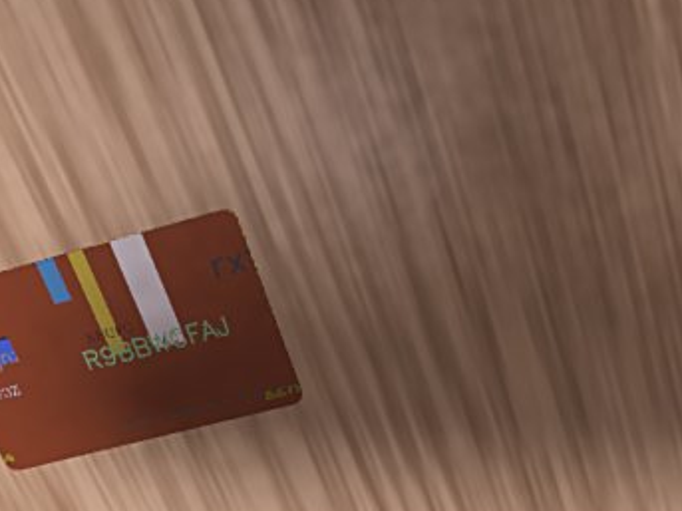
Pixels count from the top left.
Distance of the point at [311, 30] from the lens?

17.6 centimeters

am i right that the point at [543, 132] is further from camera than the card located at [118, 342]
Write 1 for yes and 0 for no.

0

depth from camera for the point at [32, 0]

18.2 centimeters

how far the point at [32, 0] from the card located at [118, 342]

8.3 centimeters

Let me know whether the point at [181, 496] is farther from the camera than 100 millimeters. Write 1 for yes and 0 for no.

1

